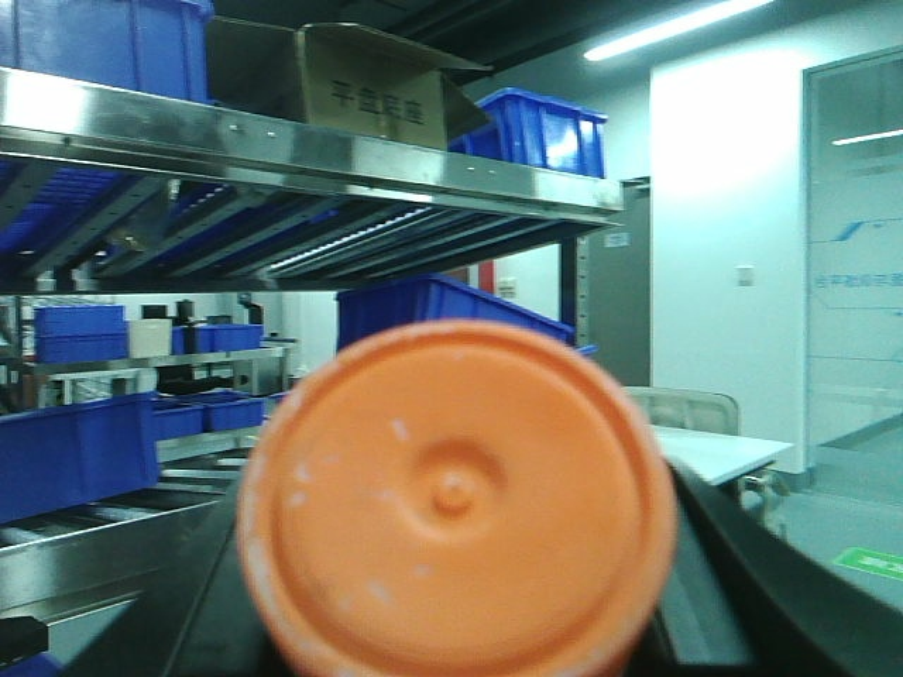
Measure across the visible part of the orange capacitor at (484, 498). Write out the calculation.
True span ≈ 5.0 cm
Edge pixels: (240, 498), (673, 498)
Span in the image = 673 − 240 = 433 px
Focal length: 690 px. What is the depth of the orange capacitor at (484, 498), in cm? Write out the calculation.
Depth = focal length × true span ÷ span in the image = 690 × 5.0 ÷ 433 = 8.0 cm
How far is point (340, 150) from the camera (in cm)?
99.5
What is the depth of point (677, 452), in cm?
250.4
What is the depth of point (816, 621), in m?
0.072
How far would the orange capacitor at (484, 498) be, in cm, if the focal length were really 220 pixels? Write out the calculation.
Depth = focal length × true span ÷ span in the image = 220 × 5.0 ÷ 433 = 2.5 cm
